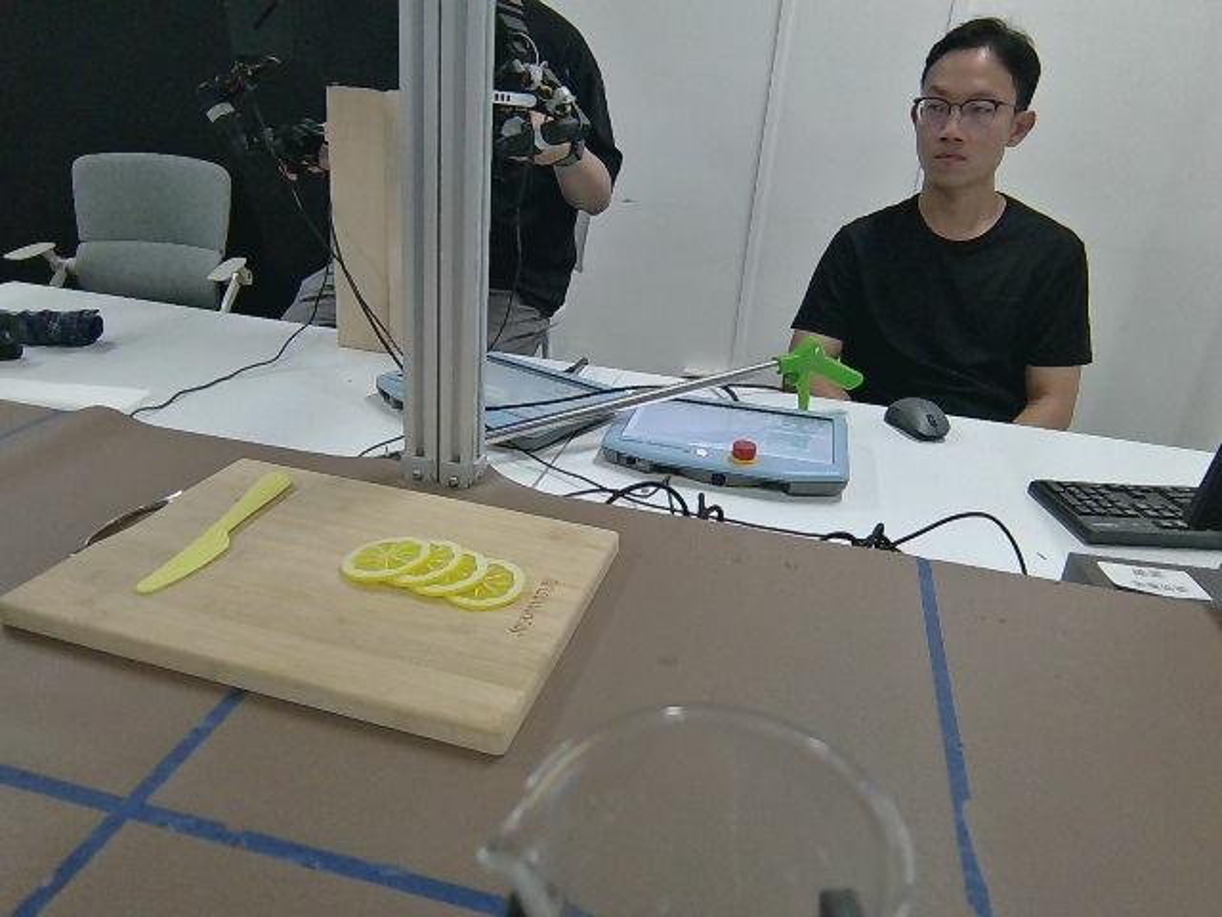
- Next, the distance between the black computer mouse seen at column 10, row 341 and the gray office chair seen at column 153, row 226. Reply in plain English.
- 57.2 inches
